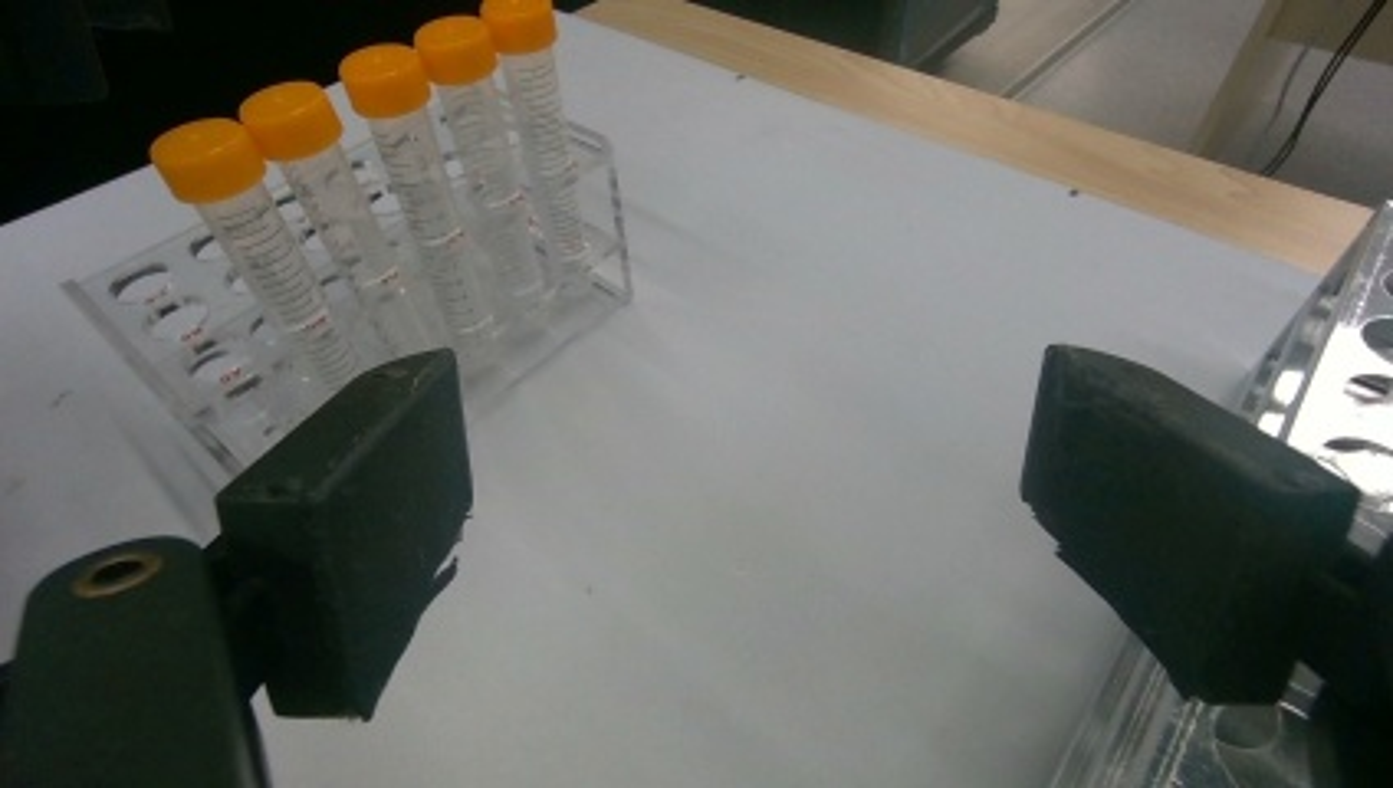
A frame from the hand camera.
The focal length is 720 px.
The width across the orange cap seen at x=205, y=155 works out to 2.0 cm.
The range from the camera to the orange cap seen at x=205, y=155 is 15.8 cm.
